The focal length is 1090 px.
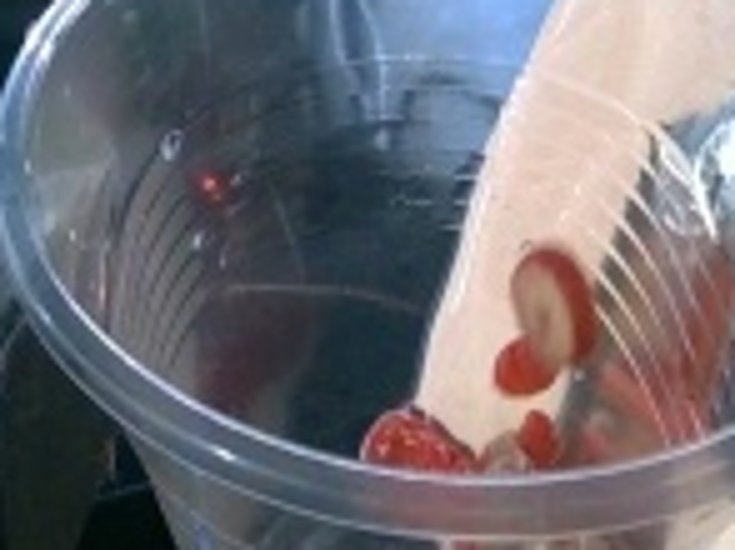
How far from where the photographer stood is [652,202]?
0.365 ft

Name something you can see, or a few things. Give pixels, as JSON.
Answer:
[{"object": "clear plastic cup", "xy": [457, 342]}]

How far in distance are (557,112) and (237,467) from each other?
2.57 inches

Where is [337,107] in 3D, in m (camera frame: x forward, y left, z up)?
(0.120, 0.003, 0.019)

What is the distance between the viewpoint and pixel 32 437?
0.080m

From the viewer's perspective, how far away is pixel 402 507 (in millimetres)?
64

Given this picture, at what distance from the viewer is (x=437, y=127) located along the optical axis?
123 mm

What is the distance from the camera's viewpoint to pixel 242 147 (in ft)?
0.384

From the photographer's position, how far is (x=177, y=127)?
106 millimetres

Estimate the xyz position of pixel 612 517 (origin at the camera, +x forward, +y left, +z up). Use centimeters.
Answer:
(6.5, -1.4, -1.4)

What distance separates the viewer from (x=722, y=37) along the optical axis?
96mm

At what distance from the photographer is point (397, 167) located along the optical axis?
0.128 m
